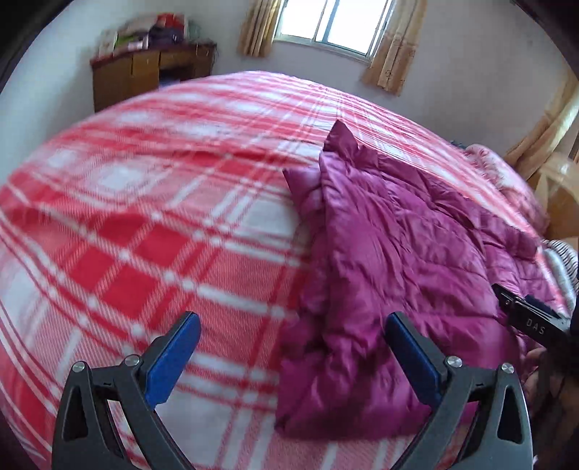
(1) At which pixel can you see any bedspread, and how far away, in inches?
Solution: (127, 235), 5 in
(2) Which of the two, the spot at (134, 127) or the spot at (402, 387), is further from the camera? Tell me briefly.
Solution: It's the spot at (134, 127).
(3) whats closer to the camera the spot at (477, 187) or the spot at (429, 247)
Tell me briefly.
Solution: The spot at (429, 247), by the look of it.
